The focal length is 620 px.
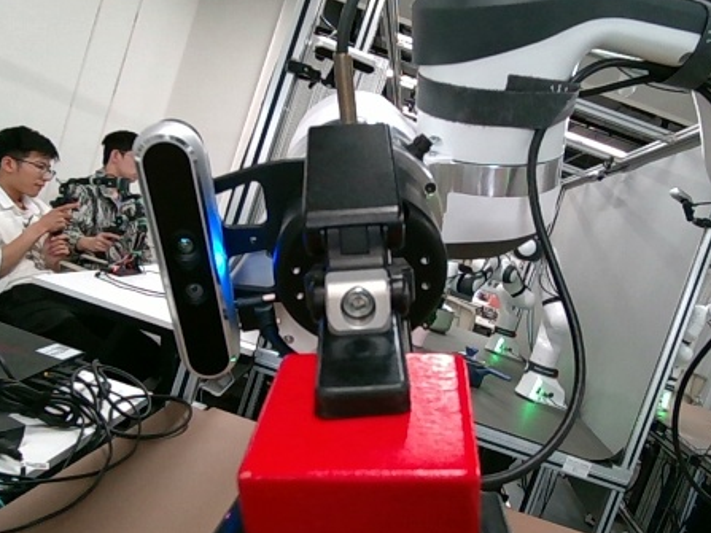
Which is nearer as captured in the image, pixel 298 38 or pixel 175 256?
pixel 175 256

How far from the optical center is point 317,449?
12.9cm

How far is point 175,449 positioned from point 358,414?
38.87 inches

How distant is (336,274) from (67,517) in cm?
75.8

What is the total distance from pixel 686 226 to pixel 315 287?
214.8cm

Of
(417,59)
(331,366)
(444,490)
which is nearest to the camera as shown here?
(444,490)

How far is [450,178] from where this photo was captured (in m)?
0.377

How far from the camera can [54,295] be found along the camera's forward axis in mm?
1997

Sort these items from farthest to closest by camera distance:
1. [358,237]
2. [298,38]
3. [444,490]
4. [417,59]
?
1. [298,38]
2. [417,59]
3. [358,237]
4. [444,490]

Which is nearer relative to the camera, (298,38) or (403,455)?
(403,455)

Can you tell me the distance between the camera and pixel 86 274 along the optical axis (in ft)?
7.290

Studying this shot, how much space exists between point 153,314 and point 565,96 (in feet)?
5.852

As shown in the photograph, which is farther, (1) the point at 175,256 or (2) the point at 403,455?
(1) the point at 175,256

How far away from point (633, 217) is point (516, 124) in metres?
2.463

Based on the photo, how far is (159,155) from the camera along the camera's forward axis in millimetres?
227

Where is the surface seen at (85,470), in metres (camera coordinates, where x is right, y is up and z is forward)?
(-0.378, -0.287, 0.883)

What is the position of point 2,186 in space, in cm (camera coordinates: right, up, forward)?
(-132.6, 29.7, 243.8)

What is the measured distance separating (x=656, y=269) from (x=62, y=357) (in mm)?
1878

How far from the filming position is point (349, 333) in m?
0.156

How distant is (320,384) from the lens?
14.2 cm

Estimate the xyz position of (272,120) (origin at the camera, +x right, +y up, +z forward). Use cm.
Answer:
(-15.2, 27.3, 118.0)

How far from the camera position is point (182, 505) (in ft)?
2.847

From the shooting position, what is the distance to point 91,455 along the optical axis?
3.036 feet
